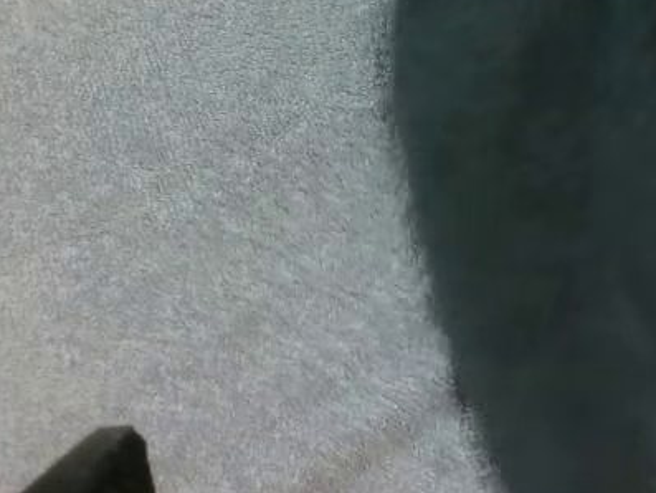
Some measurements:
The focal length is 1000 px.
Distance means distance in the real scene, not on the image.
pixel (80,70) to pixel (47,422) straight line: 13.1 centimetres
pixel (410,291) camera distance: 35.5 centimetres
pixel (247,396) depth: 34.5 centimetres
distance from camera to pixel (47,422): 34.4 centimetres
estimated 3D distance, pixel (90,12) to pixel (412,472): 21.1 centimetres
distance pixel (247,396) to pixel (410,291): 6.7 centimetres
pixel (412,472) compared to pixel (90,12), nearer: pixel (412,472)
